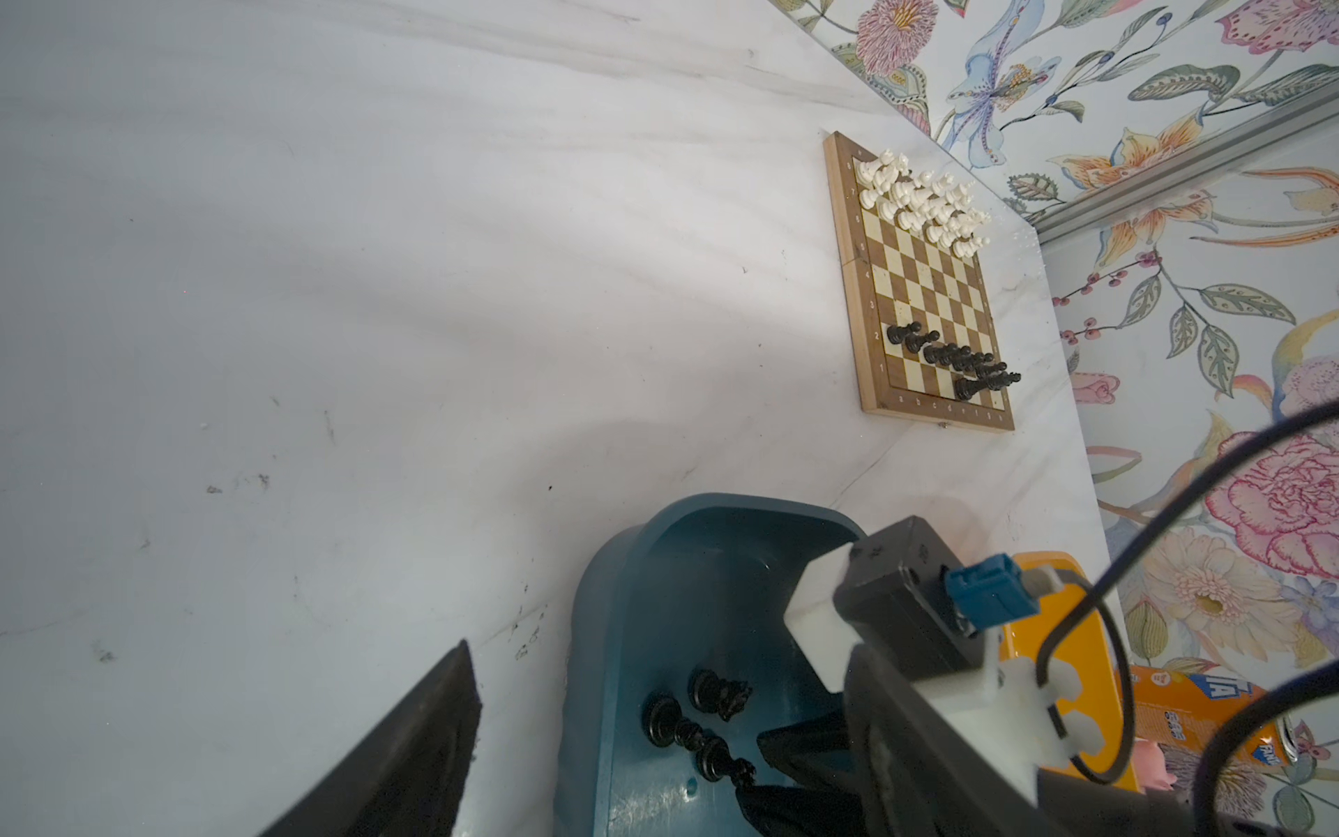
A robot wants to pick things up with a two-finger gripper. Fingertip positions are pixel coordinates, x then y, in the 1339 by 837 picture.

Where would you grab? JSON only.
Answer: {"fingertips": [[689, 721], [722, 661]]}

